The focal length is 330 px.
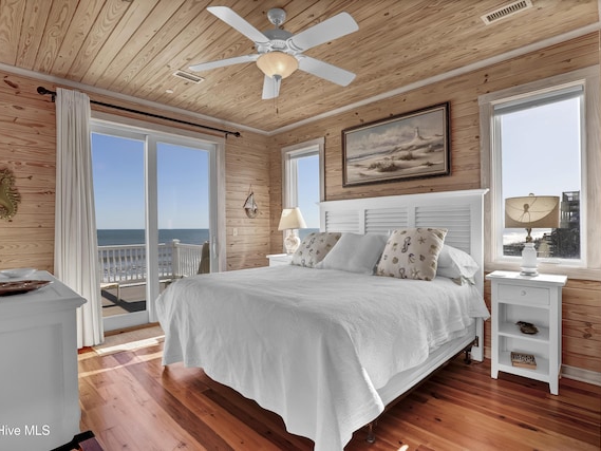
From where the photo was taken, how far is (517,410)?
85.3 inches

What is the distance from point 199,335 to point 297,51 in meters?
2.06

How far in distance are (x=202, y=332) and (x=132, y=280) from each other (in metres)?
2.31

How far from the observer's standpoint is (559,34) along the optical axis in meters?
2.61

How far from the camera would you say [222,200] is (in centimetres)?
455

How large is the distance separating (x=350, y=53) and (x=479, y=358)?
285 cm

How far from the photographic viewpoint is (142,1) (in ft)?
6.91

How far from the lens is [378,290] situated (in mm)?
2161

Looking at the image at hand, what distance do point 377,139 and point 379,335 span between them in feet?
8.67

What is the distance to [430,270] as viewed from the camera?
2.58 meters

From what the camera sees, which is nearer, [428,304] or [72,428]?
[72,428]

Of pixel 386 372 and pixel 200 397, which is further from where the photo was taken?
pixel 200 397

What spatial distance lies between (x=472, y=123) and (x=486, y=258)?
1.25m

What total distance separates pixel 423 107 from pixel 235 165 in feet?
8.46

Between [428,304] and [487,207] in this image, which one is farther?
[487,207]

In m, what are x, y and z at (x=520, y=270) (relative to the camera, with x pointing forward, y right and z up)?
(2.88, 1.86, -0.38)

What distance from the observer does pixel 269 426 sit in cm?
199

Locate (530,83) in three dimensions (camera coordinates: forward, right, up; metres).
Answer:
(2.80, 1.89, 1.17)

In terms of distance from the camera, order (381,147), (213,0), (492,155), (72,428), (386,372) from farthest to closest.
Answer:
(381,147), (492,155), (213,0), (386,372), (72,428)

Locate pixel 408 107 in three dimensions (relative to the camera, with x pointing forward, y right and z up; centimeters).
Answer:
(359, 114, 126)

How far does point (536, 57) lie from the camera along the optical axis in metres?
2.78

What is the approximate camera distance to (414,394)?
2.36 metres

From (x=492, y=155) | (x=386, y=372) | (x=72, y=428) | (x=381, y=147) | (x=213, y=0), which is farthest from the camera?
(x=381, y=147)
